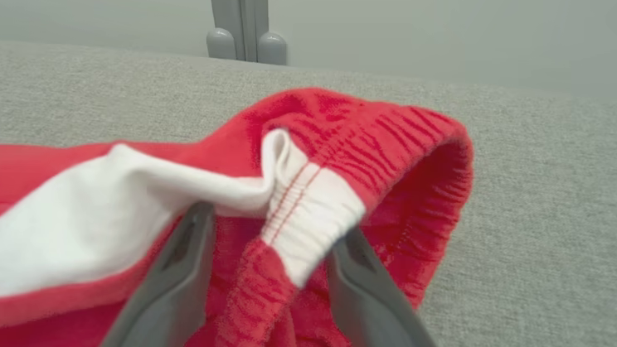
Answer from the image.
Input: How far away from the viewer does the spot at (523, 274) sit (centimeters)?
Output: 16.9 cm
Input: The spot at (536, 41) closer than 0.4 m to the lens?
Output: No
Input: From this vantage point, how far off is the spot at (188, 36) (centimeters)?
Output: 58.0 cm
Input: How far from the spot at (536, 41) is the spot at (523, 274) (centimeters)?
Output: 45.7 cm
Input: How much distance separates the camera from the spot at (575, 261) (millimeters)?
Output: 176 mm
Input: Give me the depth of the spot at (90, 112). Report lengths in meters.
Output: 0.226 m
